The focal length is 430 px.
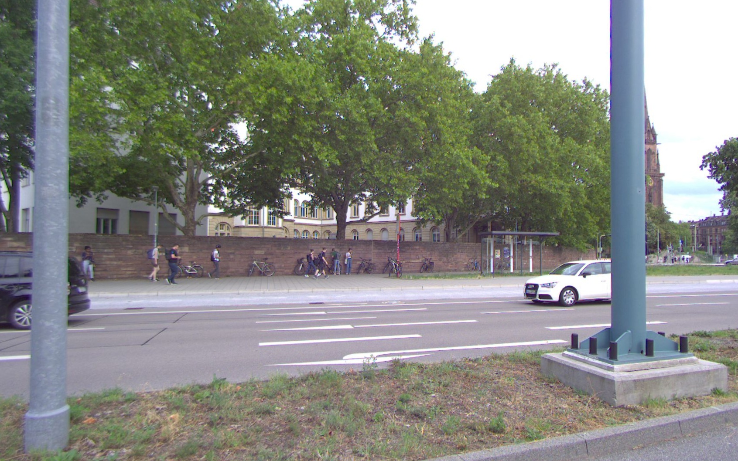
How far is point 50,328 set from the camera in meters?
9.08

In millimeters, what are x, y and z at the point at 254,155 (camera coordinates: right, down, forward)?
(-6864, -4304, 26270)

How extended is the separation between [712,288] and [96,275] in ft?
75.4

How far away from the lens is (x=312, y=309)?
12.1m

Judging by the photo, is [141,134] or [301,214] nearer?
[141,134]

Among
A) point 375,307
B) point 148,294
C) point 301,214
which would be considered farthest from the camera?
point 301,214

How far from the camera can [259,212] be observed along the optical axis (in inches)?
2132

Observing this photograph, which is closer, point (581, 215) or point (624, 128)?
point (624, 128)

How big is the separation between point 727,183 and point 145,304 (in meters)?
44.8

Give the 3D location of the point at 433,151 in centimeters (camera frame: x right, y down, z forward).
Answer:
(381, -445, 2533)

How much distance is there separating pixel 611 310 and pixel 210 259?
21063 millimetres

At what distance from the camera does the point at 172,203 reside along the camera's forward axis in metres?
28.1

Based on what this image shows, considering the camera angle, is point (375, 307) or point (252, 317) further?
point (375, 307)

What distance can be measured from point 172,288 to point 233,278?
432 centimetres

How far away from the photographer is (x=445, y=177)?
27777mm

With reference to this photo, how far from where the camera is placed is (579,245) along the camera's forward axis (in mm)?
45229

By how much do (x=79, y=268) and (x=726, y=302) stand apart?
1765 cm

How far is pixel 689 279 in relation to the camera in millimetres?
22808

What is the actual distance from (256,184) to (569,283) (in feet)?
69.0

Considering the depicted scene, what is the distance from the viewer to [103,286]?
33.3ft

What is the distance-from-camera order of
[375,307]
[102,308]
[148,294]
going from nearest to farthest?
[102,308], [375,307], [148,294]

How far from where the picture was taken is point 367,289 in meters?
18.5

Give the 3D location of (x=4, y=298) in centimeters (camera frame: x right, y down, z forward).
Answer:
(-767, 138, 934)
